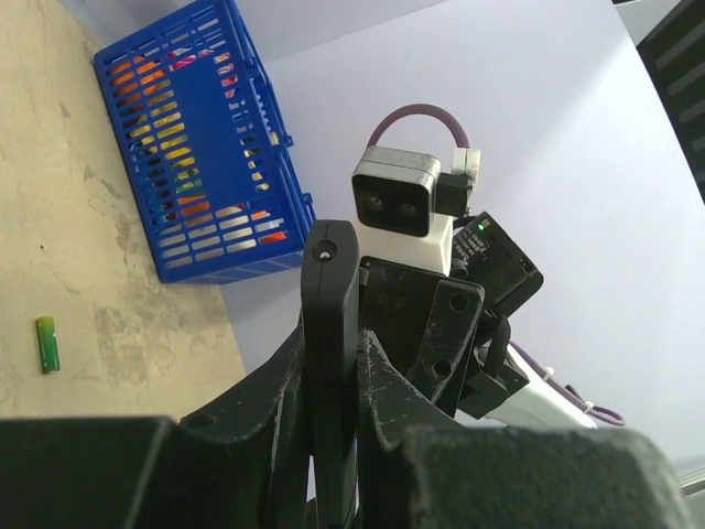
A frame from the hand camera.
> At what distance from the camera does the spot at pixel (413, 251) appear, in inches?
9.3 in
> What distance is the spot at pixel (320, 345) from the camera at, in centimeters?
9.9 cm
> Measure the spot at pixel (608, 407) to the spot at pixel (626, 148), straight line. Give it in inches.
19.3 in
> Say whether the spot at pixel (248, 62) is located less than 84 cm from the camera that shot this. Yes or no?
yes
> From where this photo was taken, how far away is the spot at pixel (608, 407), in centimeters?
77.4 cm
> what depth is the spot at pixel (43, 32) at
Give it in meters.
0.479 m
